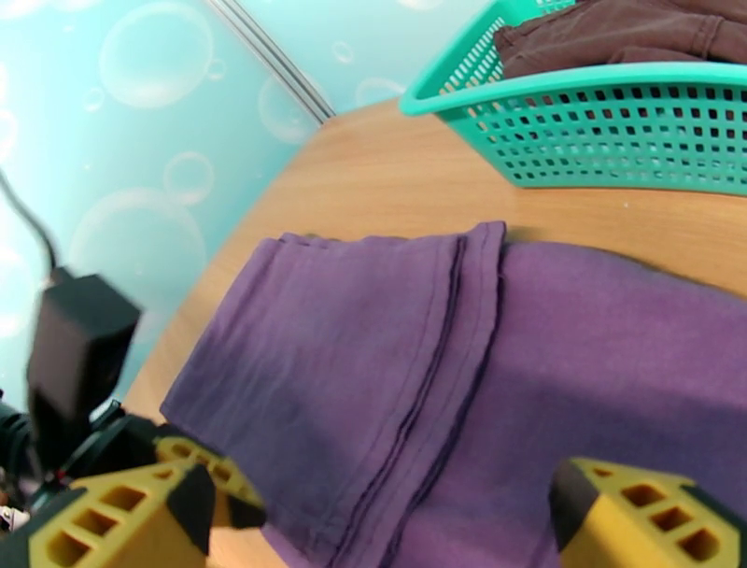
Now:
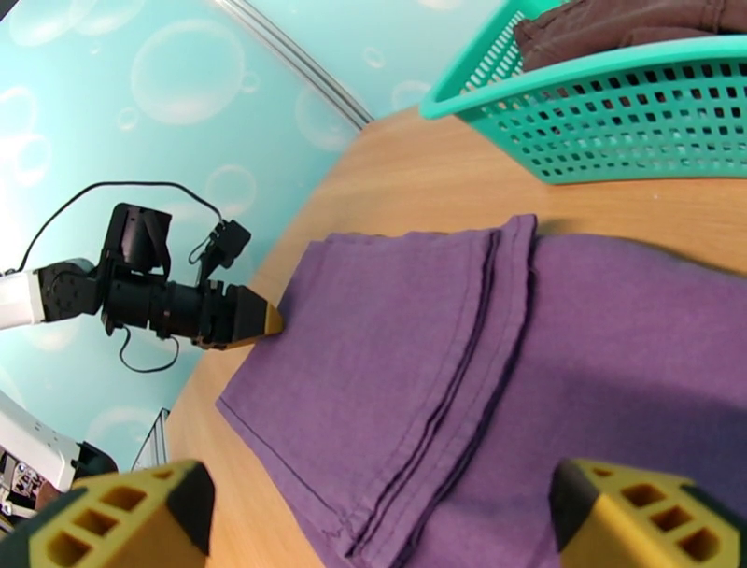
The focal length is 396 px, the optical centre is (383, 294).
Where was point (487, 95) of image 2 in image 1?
[470, 97]
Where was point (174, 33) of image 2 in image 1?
[147, 14]
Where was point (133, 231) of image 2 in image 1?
moved
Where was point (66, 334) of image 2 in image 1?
[21, 321]
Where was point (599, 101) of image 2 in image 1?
[581, 111]
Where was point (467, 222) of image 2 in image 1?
[433, 220]
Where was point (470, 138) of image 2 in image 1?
[437, 138]
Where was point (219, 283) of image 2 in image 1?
moved
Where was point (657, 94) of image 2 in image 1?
[640, 110]
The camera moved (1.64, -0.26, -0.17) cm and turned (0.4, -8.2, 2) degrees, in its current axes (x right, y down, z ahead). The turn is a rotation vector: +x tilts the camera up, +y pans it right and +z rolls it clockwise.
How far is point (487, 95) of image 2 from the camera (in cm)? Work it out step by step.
Match in image 1: (470, 97)
Lens distortion: too large to triangulate
Estimated depth: about 18.0 cm
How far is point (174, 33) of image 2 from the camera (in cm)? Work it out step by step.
Match in image 1: (147, 14)
Lens distortion: too large to triangulate
Estimated depth: about 55.3 cm
